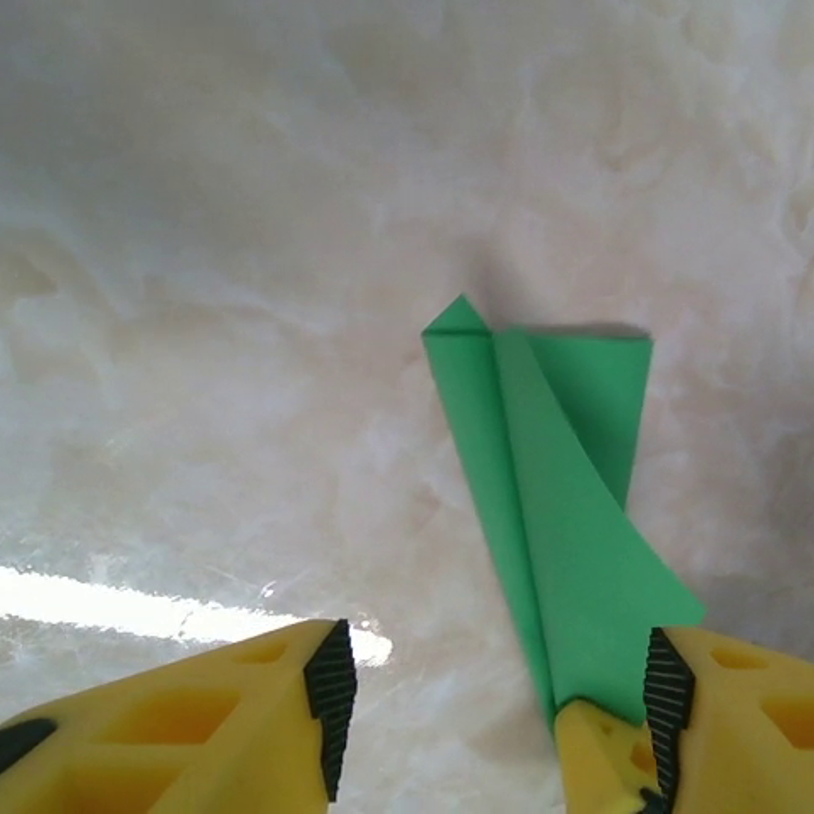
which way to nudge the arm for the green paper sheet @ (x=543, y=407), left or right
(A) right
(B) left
(A) right
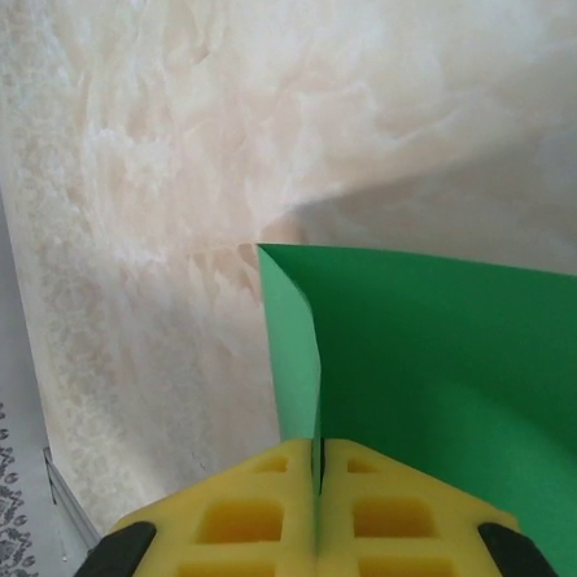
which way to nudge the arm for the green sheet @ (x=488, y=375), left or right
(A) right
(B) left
(A) right
